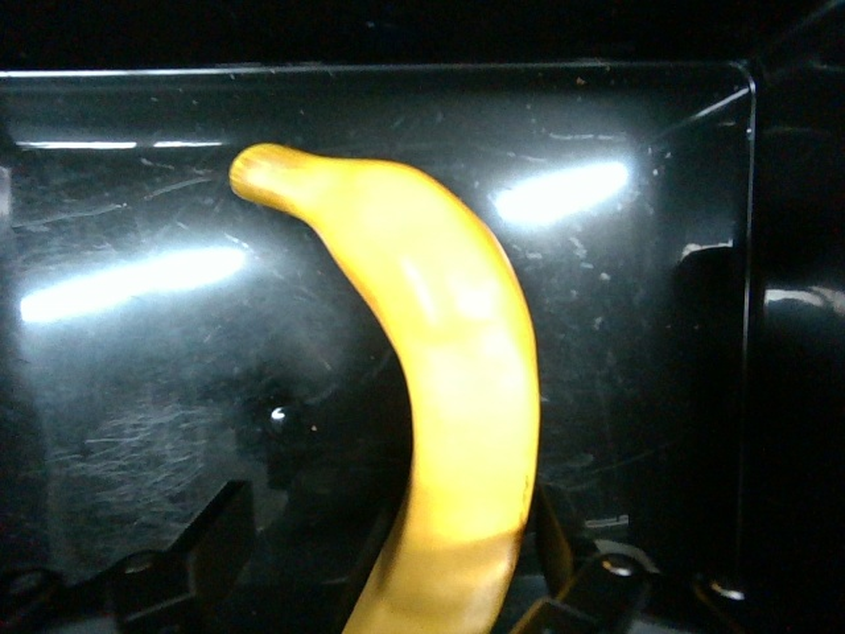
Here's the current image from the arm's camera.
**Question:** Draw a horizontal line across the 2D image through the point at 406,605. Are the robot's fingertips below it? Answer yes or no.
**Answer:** No.

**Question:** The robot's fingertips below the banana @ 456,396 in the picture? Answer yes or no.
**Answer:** Yes.

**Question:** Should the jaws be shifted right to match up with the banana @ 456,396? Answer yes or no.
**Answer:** Yes.

